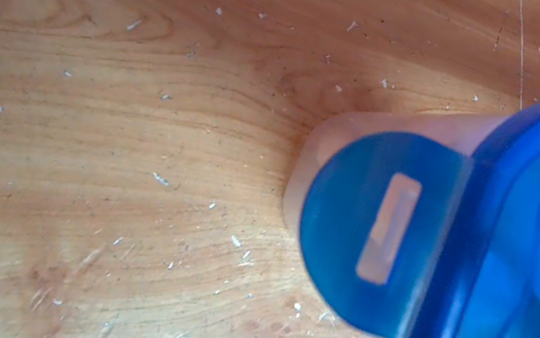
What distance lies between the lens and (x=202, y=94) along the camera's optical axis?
0.211 meters

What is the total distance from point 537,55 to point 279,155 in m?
0.188

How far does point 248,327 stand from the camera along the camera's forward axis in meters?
0.221

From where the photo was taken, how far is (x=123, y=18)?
0.660 ft

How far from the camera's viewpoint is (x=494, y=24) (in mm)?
259

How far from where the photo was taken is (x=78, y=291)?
7.96 inches

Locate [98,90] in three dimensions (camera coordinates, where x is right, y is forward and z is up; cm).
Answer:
(-6.0, 20.1, 2.9)

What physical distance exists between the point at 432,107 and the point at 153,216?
146 mm

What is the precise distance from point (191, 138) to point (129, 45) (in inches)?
1.61

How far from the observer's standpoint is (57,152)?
198mm

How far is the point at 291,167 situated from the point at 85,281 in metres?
0.086

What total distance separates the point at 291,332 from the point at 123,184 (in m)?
0.094

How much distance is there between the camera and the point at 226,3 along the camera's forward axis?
0.212 metres

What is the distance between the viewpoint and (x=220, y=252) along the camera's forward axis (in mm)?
216

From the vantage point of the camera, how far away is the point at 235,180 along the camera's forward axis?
0.710 ft

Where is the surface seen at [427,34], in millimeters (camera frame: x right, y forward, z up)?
(87, 243, 71)

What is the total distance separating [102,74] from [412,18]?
0.149 meters

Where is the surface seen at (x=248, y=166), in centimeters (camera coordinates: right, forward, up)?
(-0.7, 21.8, 0.2)
